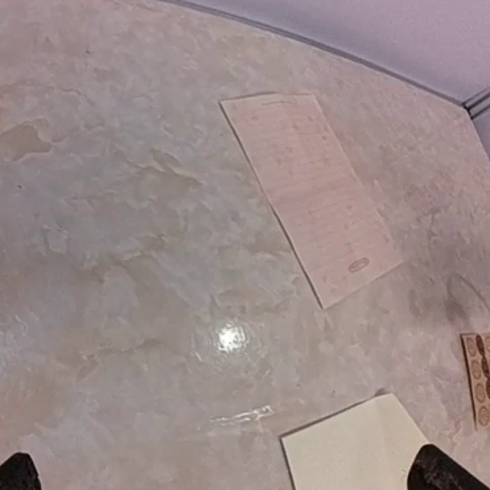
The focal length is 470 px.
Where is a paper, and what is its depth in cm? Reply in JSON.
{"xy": [336, 227], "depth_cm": 43.7}
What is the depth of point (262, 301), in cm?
35.9
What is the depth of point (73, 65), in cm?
35.0
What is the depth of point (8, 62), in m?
0.32
